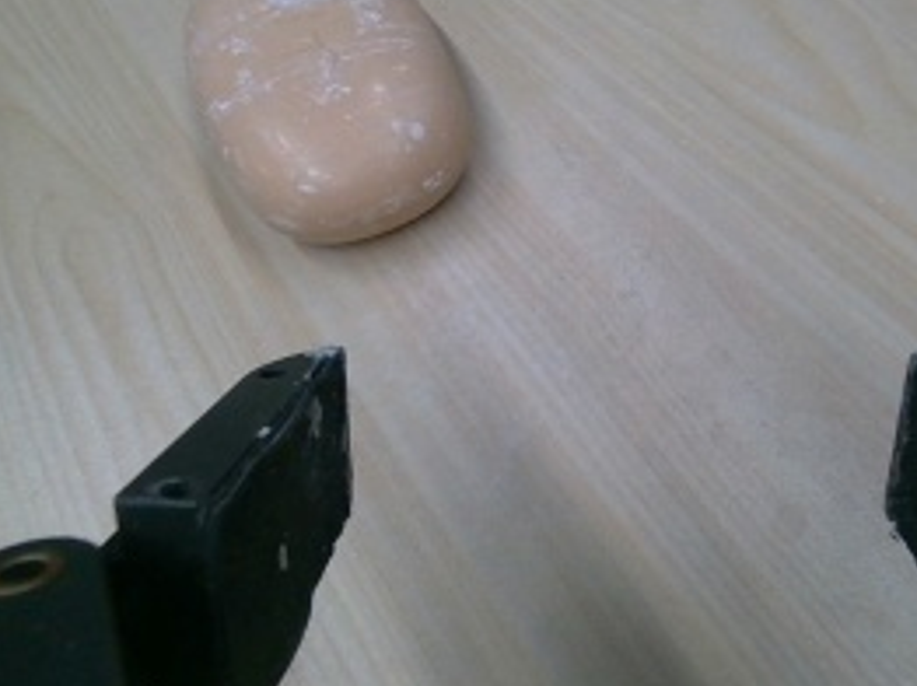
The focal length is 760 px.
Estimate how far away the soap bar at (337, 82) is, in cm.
17.5
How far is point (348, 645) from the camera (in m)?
0.136
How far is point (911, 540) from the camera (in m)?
0.095
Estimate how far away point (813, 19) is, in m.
0.200
